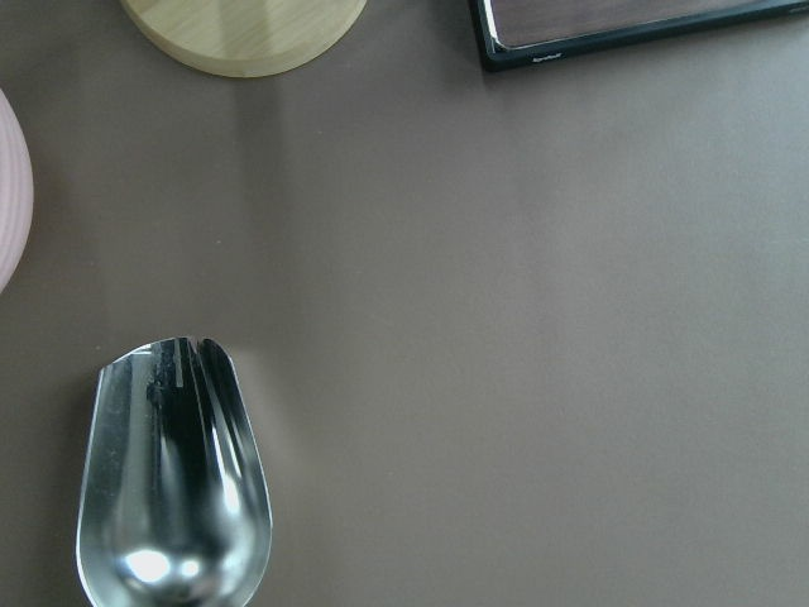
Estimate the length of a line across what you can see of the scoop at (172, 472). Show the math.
True size ≈ 9.0 cm
Opposite edges: (84, 472), (262, 472)
Size in the image = 262 - 84 = 178 px
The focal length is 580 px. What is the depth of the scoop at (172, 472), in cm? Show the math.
Distance = focal length · true size / size in the image = 580 · 9.0 / 178 = 29.3 cm
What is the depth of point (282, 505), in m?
0.329
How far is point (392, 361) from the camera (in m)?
0.328
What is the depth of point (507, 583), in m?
0.329
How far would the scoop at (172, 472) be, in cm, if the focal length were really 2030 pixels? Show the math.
Distance = focal length · true size / size in the image = 2030 · 9.0 / 178 = 102.6 cm
